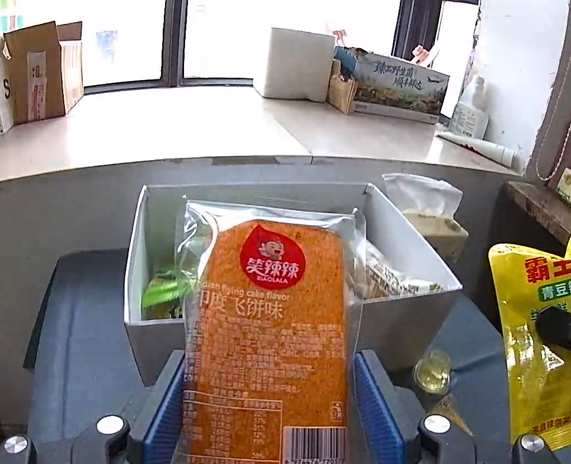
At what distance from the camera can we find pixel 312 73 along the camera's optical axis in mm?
776

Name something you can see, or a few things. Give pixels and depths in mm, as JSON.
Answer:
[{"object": "orange snack pack", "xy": [267, 373], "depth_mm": 106}, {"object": "pouch", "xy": [546, 384], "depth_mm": 135}, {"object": "white box", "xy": [409, 238], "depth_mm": 370}]

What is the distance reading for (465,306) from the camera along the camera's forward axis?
0.449m

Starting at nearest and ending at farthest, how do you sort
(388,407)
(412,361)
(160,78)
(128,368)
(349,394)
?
1. (388,407)
2. (349,394)
3. (128,368)
4. (412,361)
5. (160,78)

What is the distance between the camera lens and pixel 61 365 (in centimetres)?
28.4

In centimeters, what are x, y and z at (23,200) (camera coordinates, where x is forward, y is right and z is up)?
(36.4, -35.1, 5.3)

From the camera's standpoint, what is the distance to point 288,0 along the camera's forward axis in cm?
84.1

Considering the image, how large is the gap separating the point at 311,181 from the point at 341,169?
0.051m

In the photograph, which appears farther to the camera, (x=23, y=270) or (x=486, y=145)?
(x=486, y=145)

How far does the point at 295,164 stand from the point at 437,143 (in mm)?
404

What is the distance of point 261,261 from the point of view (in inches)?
5.15

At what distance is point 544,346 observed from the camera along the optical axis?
0.143 m

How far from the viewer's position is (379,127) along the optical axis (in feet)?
2.309

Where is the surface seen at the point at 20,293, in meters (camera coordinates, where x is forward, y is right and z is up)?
(0.428, -0.427, -0.087)

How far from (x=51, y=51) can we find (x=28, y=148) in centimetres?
24.1

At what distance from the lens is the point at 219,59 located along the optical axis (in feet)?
2.917

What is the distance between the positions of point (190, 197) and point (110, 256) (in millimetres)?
166

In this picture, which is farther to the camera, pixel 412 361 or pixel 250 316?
pixel 412 361
